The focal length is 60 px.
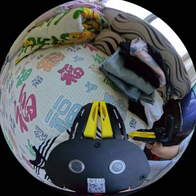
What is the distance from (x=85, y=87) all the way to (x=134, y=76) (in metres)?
0.246

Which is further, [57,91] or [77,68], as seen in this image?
[77,68]

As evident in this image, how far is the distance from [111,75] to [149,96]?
251 millimetres

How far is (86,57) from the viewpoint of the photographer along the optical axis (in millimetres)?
317

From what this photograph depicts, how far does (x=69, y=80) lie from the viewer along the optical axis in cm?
23.6

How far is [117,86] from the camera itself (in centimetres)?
30.0

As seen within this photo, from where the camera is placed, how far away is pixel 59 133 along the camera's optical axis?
16.2cm

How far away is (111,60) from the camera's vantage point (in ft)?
0.806

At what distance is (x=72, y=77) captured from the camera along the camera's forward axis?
0.805 feet

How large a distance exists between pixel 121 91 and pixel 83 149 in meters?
0.314

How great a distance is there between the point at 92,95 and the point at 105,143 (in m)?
0.223

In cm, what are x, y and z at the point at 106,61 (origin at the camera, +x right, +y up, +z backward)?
(3.8, 19.2, -24.6)

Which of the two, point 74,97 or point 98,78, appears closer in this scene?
point 74,97

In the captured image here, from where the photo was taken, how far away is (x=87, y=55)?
325mm

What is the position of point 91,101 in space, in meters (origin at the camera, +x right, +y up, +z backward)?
(-0.035, -0.005, -0.246)

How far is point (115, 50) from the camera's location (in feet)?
1.125
